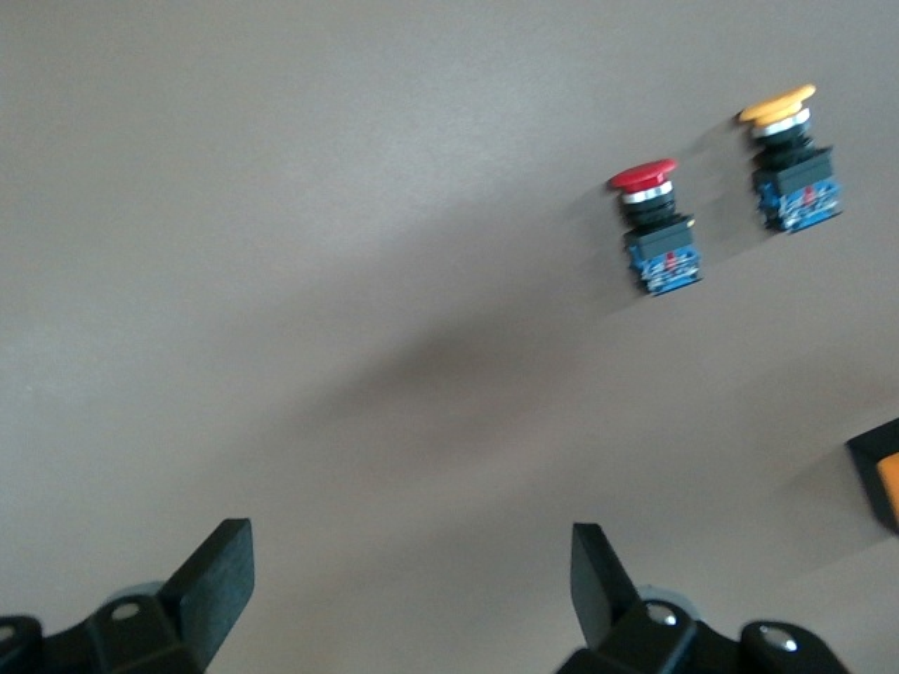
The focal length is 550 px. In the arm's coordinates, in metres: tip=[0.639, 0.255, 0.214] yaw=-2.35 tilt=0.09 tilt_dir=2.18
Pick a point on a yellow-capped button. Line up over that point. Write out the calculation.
Yellow-capped button: pixel (788, 155)
Spot straight below the gripper: (439, 360)
Offset right in the image: about 0.212 m
Offset up in the image: about 0.131 m
Image right, in the arm's axes = (cos(yaw), sin(yaw)) = (cos(-2.35), sin(-2.35)) = (-0.703, -0.711)
Image up, in the arm's axes = (-sin(yaw), cos(yaw)) = (0.711, -0.703)
Move = offset right * image right + offset up * image up = 0.212 * (-0.703, -0.711) + 0.131 * (0.711, -0.703) = (-0.056, -0.243) m
Target = tip + move = (0.639, 0.255) + (-0.056, -0.243) = (0.583, 0.012) m
Length of the move = sqrt((-0.056)^2 + (-0.243)^2) = 0.249 m
Lined up before moving (within 0.02 m)? 0.249 >= 0.02, so no
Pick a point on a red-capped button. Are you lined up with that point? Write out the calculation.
Red-capped button: pixel (655, 232)
Spot straight below the gripper: (439, 360)
Offset right in the image: about 0.133 m
Offset up in the image: about 0.087 m
Image right, in the arm's axes = (cos(yaw), sin(yaw)) = (cos(-2.35), sin(-2.35)) = (-0.703, -0.711)
Image up, in the arm's axes = (-sin(yaw), cos(yaw)) = (0.711, -0.703)
Move = offset right * image right + offset up * image up = 0.133 * (-0.703, -0.711) + 0.087 * (0.711, -0.703) = (-0.032, -0.156) m
Target = tip + move = (0.639, 0.255) + (-0.032, -0.156) = (0.607, 0.099) m
Length of the move = sqrt((-0.032)^2 + (-0.156)^2) = 0.159 m
Lined up (within 0.02 m)? 0.159 >= 0.02, so no
